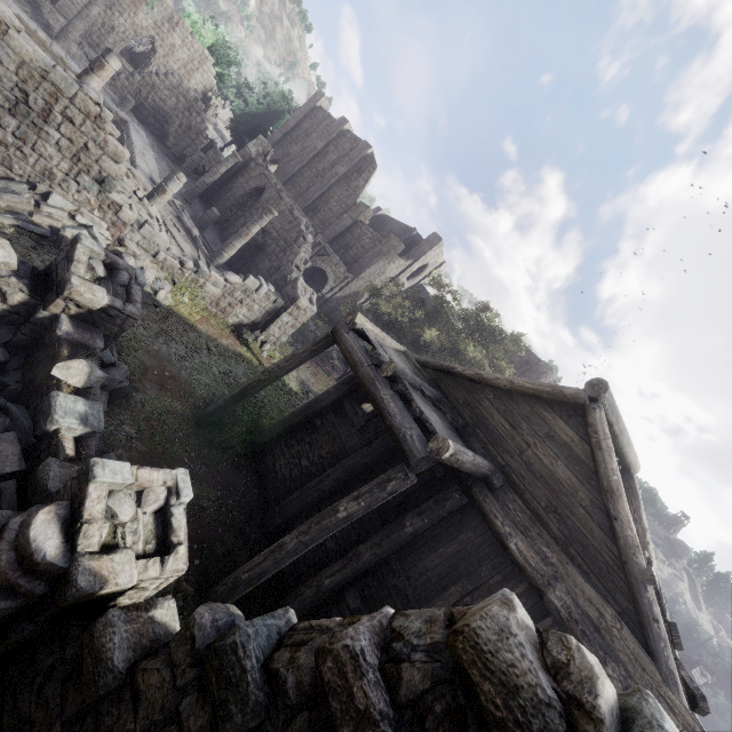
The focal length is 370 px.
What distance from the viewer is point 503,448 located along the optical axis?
827 centimetres

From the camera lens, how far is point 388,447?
928 centimetres

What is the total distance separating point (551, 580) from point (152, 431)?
29.2 ft

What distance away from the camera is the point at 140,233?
12.2m

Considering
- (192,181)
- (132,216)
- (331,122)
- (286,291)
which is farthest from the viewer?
(331,122)

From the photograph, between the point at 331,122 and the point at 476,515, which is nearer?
the point at 476,515

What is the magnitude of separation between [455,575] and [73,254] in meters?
9.48

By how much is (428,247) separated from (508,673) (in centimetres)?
3763

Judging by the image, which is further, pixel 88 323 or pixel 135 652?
pixel 88 323

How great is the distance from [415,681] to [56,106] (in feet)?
45.6

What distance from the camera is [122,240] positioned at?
39.7ft

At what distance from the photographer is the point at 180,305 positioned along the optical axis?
13.3m

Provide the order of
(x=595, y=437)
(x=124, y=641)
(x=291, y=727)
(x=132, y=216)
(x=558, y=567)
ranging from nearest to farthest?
(x=291, y=727)
(x=124, y=641)
(x=558, y=567)
(x=595, y=437)
(x=132, y=216)

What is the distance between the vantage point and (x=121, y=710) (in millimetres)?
3332

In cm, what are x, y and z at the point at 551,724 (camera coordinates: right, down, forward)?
(107, 206, 211)

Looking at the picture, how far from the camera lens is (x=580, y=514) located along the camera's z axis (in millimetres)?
6906

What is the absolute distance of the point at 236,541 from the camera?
843cm

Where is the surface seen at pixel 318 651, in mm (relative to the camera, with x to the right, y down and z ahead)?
(-360, 2164, 2775)

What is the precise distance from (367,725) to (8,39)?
13975mm

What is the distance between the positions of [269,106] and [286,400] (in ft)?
158

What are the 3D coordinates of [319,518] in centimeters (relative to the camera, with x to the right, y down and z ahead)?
(-85, 280, 672)

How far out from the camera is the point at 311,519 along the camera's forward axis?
6.84m

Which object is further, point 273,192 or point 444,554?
point 273,192
